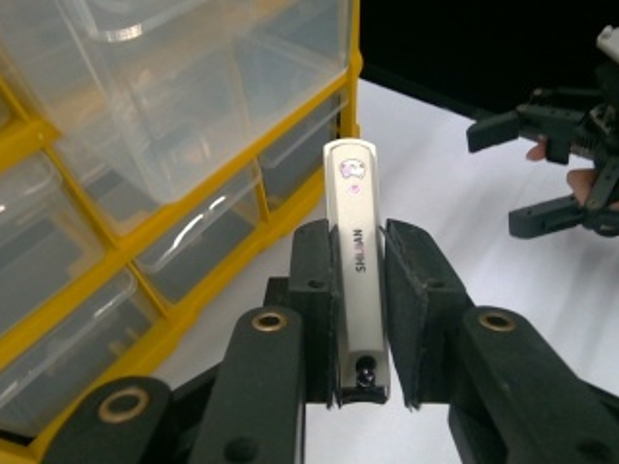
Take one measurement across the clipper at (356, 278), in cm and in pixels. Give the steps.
Real size ≈ 6.0 cm
Endpoints: (349, 139), (364, 401)
Size in the image = √((364 − 349)² + (401 − 139)²) = 262 px
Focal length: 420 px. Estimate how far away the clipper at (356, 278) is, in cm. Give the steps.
Depth = focal length × real size / size in the image = 420 × 6.0 / 262 = 9.6 cm
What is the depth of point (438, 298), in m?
0.07
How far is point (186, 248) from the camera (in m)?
0.32
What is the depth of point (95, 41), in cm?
18.2
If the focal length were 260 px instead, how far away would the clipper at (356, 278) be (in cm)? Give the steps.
Depth = focal length × real size / size in the image = 260 × 6.0 / 262 = 6.0 cm
